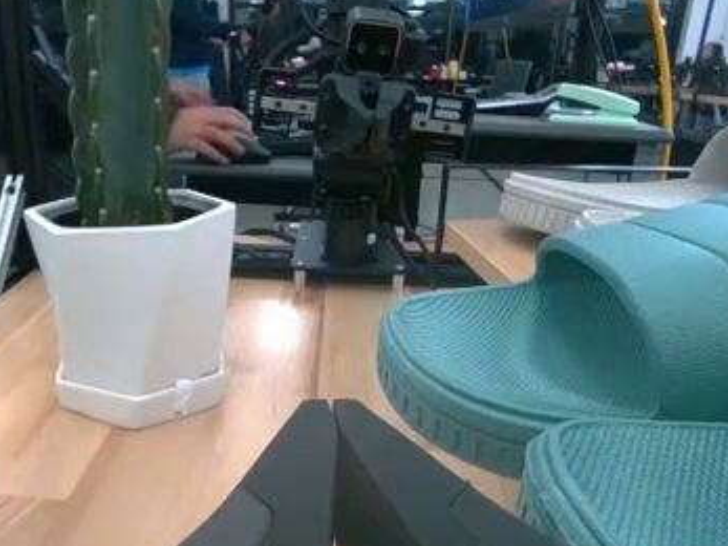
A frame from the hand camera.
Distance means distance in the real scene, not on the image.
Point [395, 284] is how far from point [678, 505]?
Roughly 64.1cm
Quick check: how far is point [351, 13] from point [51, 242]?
Roughly 32.7cm
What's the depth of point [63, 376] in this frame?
Roughly 45.8cm
